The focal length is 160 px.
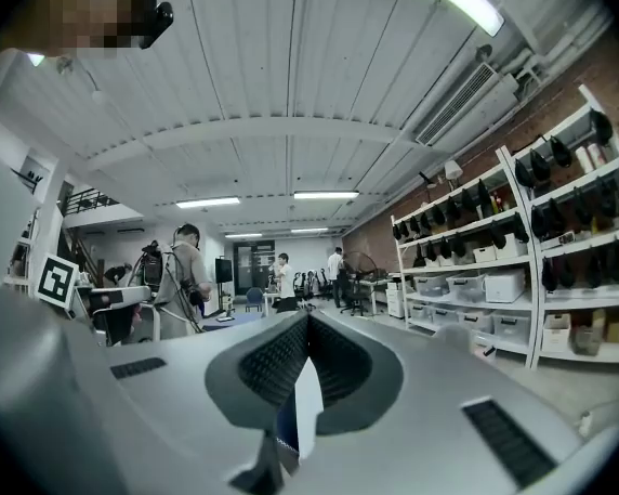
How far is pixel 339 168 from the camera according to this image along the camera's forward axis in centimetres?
279.4

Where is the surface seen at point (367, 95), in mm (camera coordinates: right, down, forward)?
(661, -1684, 1336)

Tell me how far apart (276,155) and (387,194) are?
123.53 inches

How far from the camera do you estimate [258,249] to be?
587.6 centimetres

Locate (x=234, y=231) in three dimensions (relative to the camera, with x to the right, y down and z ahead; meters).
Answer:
(-2.586, -0.534, 5.289)

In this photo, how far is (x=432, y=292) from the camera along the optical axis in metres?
2.16

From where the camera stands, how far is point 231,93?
116.8 centimetres

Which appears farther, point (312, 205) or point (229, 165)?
point (312, 205)

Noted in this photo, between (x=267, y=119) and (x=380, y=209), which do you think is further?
(x=380, y=209)

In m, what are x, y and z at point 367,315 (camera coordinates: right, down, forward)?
(1.450, 1.732, 3.877)

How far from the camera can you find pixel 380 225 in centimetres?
446.3

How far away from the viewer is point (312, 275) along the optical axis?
5341 millimetres

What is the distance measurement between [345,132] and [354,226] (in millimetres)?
4374

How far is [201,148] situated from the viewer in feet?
6.14

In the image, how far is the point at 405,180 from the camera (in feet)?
10.85

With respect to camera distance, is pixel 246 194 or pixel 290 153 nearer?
pixel 290 153

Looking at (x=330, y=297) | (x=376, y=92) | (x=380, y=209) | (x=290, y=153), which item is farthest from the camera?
(x=330, y=297)

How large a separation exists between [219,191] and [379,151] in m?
3.27

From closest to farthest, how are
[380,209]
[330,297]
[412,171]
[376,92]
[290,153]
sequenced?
[376,92] → [290,153] → [412,171] → [380,209] → [330,297]

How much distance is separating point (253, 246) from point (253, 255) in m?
0.32

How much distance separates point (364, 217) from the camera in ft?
17.26

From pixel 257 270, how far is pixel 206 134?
4889 millimetres

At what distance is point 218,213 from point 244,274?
2.43m
